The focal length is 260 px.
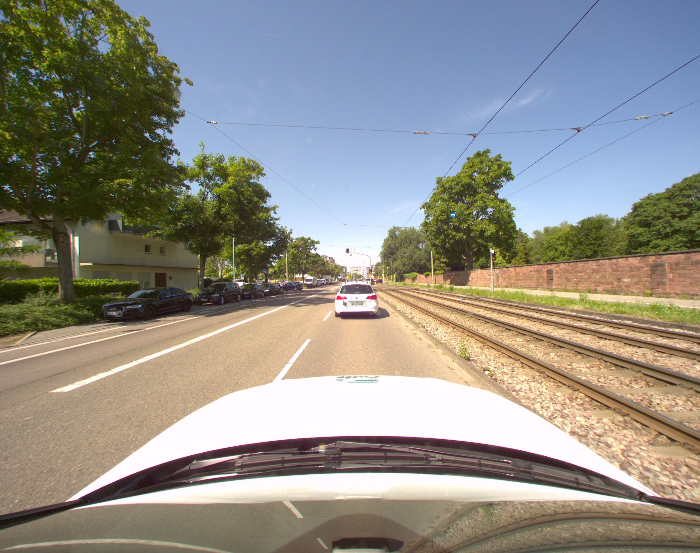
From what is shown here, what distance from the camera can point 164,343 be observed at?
6573mm

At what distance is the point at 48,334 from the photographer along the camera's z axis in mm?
9418

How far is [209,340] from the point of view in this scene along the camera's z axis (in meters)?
6.89

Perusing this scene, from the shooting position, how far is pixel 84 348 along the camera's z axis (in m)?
6.61

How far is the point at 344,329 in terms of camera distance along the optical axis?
7.88m

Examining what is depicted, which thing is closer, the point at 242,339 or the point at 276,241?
the point at 242,339

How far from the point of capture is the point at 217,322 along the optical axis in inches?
389

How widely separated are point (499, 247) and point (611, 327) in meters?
28.9

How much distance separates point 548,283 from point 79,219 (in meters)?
28.8

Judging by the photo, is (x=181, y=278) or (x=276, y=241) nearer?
(x=181, y=278)

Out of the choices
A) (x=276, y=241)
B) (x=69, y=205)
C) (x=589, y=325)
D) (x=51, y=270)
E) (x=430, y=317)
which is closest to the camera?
(x=589, y=325)

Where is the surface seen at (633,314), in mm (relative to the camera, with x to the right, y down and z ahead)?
(8874, 1165, 8103)

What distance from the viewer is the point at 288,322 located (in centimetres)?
940

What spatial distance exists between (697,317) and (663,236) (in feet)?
221

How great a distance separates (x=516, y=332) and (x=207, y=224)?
21.6 m

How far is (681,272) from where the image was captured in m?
11.4

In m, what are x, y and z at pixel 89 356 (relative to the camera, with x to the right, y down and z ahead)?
(-5.61, 1.69, 5.78)

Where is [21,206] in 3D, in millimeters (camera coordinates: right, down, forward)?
(-13068, -2741, 10692)

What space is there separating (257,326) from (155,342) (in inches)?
110

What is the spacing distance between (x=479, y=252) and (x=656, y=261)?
22623 mm

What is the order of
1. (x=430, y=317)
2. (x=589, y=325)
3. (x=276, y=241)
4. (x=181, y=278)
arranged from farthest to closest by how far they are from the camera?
1. (x=276, y=241)
2. (x=181, y=278)
3. (x=430, y=317)
4. (x=589, y=325)

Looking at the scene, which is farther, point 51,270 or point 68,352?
point 51,270

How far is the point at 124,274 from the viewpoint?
2363cm
